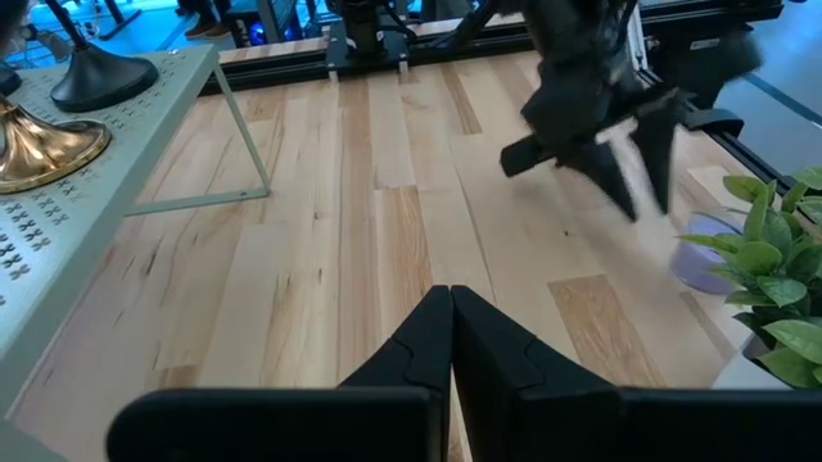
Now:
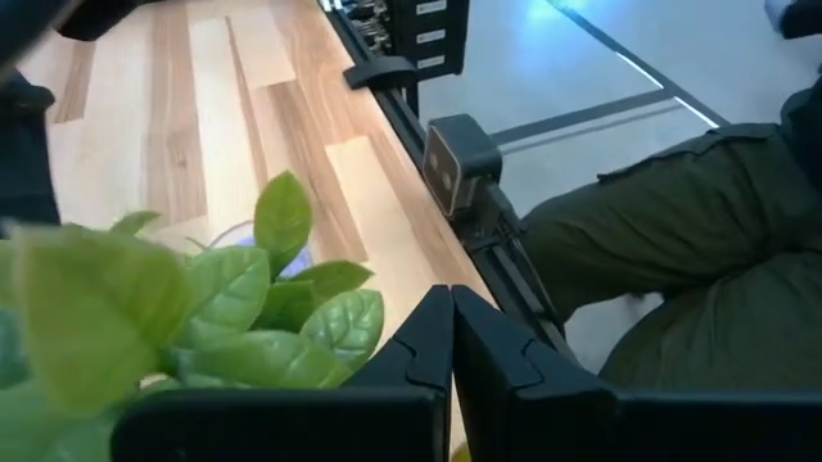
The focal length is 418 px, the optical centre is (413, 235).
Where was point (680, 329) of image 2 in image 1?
out of view
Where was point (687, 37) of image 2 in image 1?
out of view
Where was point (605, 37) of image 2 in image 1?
[799, 104]
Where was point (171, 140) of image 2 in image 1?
hidden
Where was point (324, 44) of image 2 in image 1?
hidden
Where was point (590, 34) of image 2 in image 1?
[779, 100]
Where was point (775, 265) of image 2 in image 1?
out of view
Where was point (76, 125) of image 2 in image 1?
[482, 136]
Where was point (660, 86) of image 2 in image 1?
out of view
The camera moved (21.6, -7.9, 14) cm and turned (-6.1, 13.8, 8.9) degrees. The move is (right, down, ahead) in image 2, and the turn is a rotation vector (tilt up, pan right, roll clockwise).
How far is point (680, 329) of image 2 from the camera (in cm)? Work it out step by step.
Match in image 1: out of view, so can't triangulate
Depth by eye ≈ 55.3 cm
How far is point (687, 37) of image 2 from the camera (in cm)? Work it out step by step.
Match in image 1: out of view, so can't triangulate
Depth by eye ≈ 210.4 cm
